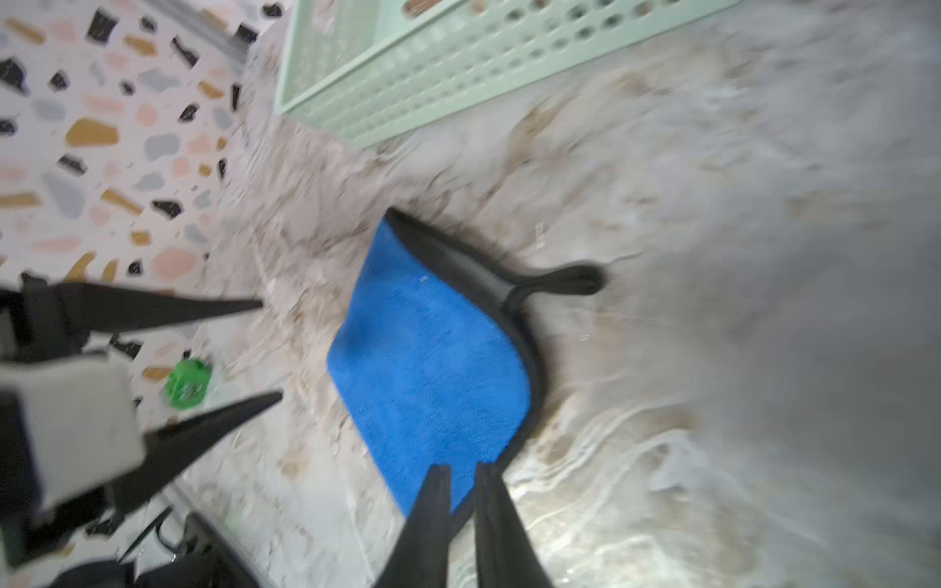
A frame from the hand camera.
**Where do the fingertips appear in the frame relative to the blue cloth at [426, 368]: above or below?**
below

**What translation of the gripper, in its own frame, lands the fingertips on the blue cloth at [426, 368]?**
left 1.0 inches, down 2.1 inches and forward 4.5 inches

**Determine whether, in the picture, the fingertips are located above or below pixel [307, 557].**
above

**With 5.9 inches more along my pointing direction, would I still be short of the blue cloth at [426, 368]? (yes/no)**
no

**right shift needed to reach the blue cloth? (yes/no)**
no

